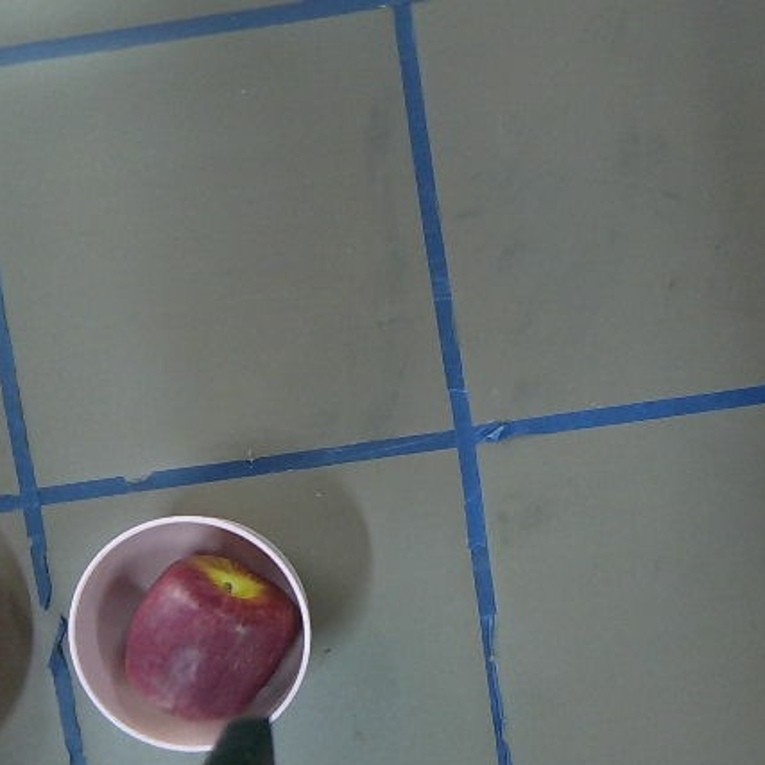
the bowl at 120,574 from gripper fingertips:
12.9 inches
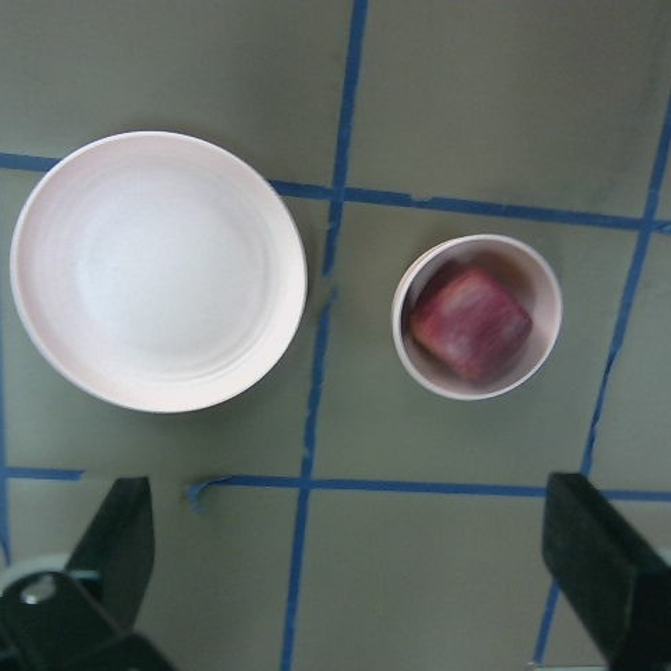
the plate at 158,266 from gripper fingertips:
13.2 inches
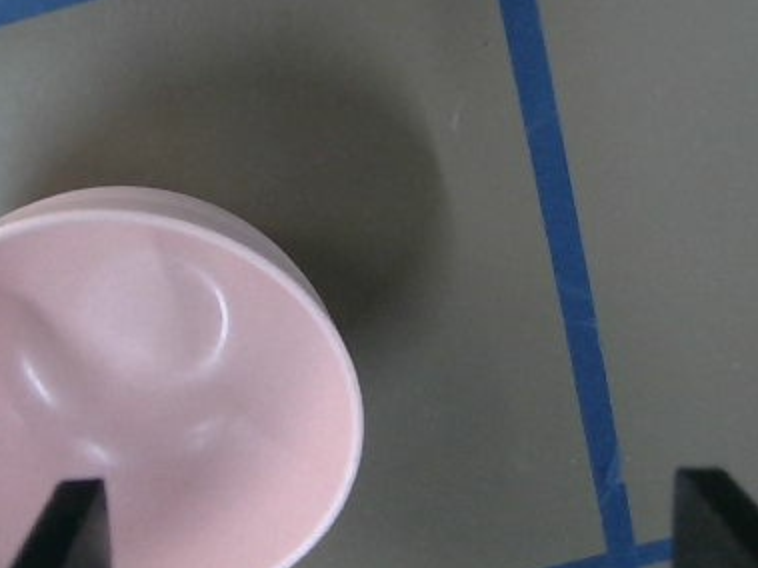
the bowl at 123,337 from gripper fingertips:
5.2 inches
